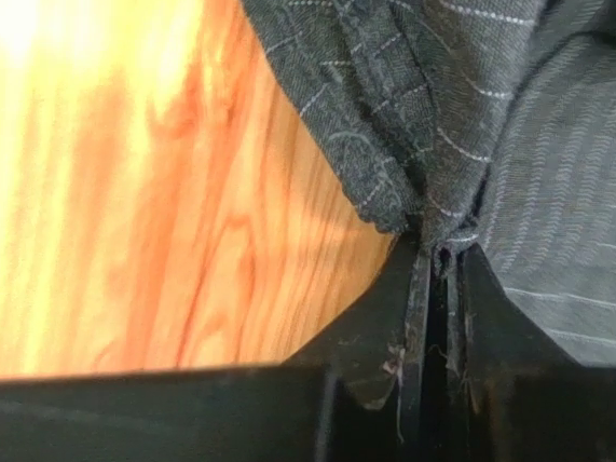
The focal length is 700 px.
Seen from the camera, the surface at (231,127) lies at a depth of 14.6 cm.
The surface at (142,226) has a depth from the camera of 14.7 cm.
The photo places the surface at (235,106) at a depth of 14.4 cm.
Of the surface at (10,239) and the surface at (429,334), the lower depth value goes to the surface at (429,334).
The distance separating the surface at (231,127) and the surface at (10,239) is roughly 4.4 cm.
The distance between the lens and the surface at (35,140) is 13.5 cm.
